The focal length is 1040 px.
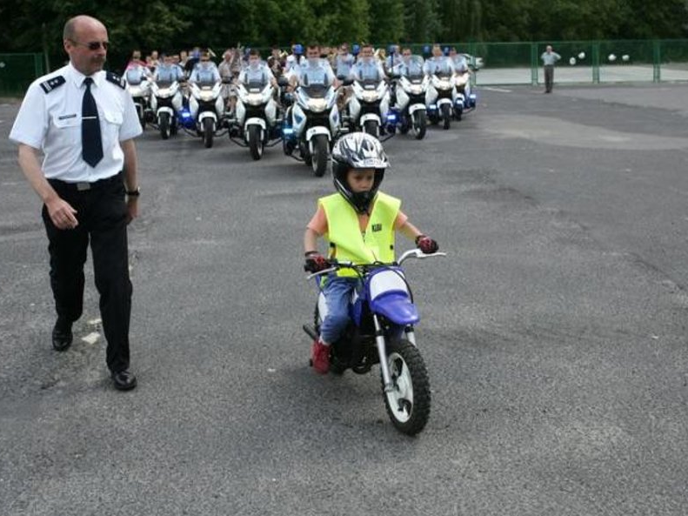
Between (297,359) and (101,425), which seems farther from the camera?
(297,359)

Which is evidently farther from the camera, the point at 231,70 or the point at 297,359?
the point at 231,70

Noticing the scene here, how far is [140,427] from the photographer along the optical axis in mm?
5098

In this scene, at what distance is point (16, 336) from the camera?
6730mm

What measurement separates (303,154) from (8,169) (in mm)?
4880

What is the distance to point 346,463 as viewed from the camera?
15.2ft

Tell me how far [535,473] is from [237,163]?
13.0 m

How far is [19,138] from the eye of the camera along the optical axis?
548cm

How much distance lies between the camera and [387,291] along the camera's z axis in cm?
498

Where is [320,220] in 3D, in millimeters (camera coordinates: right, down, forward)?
(-122, -194, 5393)

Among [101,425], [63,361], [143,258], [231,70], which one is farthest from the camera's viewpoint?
[231,70]

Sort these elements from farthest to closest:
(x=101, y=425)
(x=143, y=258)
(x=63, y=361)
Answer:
(x=143, y=258), (x=63, y=361), (x=101, y=425)

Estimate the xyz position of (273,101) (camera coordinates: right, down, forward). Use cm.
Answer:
(-120, -266, 1764)

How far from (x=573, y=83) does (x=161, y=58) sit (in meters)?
27.7

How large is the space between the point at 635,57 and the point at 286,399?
5131 cm

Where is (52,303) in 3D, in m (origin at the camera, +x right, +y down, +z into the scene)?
(-2.13, 0.33, 7.58)

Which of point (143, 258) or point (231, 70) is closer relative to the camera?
point (143, 258)

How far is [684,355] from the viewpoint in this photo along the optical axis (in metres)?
6.17

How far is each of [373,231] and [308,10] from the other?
50030 mm

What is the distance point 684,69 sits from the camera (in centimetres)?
5314

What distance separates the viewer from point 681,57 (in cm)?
5370

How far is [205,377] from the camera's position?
5.89 meters

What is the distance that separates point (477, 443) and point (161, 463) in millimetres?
1457
